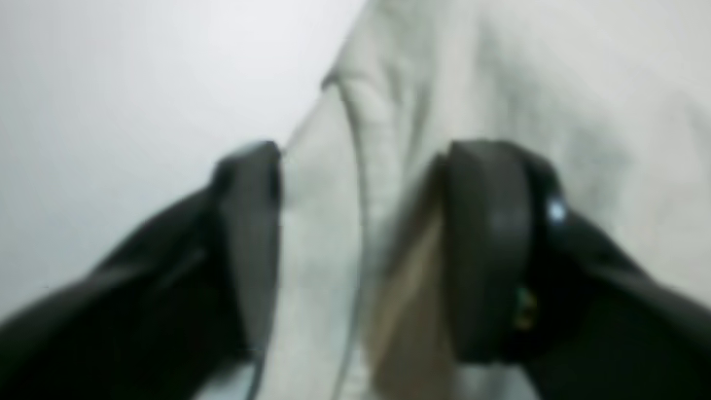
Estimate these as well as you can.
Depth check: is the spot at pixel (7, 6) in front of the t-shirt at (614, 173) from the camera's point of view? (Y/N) Y
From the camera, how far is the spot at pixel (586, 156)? Its depth is about 13.3 cm.
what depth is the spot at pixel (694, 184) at 14.8 cm or so.
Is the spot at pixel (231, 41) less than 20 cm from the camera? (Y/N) Y
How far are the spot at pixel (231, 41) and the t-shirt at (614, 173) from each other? About 10.0 cm apart.
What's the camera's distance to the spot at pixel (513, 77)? It's roughly 13.0 cm from the lens.
